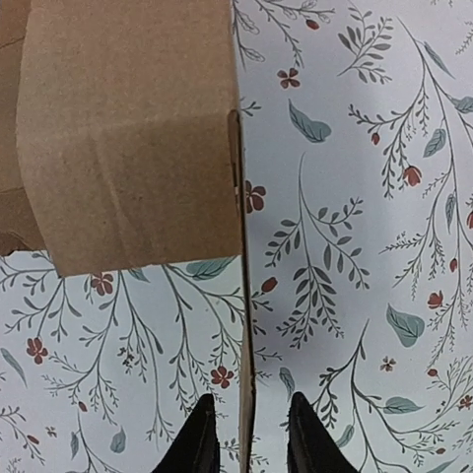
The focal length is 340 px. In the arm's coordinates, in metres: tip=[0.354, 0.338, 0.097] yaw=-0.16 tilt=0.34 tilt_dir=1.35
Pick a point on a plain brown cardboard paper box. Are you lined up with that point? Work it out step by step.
Plain brown cardboard paper box: pixel (87, 127)
Where the gripper would land: (247, 315)
Offset right in the picture ≈ -0.038 m
Offset up in the picture ≈ 0.081 m
Picture right, in the arm's axes = (cos(yaw), sin(yaw)) = (cos(-0.16), sin(-0.16)) = (0.987, -0.159)
Picture up, in the arm's axes = (-sin(yaw), cos(yaw)) = (0.159, 0.987)
Move = offset right × picture right + offset up × picture up = -0.038 × (0.987, -0.159) + 0.081 × (0.159, 0.987) = (-0.025, 0.086) m
New position = tip + move = (0.354, 0.338) + (-0.025, 0.086) = (0.329, 0.424) m
Length of the move = √((-0.025)² + 0.086²) = 0.090 m
Lined up (within 0.02 m)? 0.090 ≥ 0.02, so no
